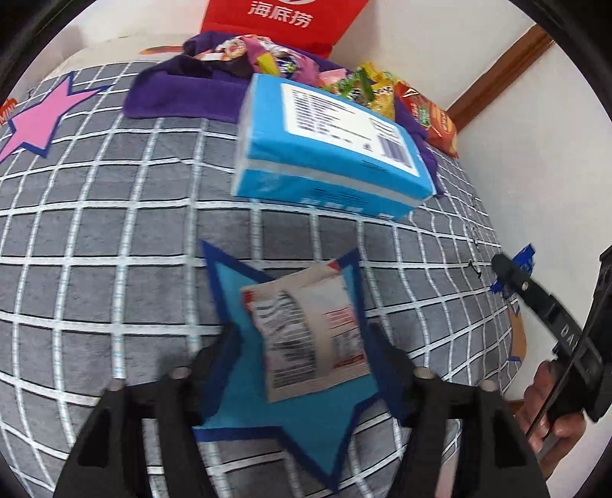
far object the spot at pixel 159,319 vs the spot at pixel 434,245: The spot at pixel 434,245.
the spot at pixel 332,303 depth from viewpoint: 132 mm.
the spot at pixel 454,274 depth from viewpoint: 232 mm.
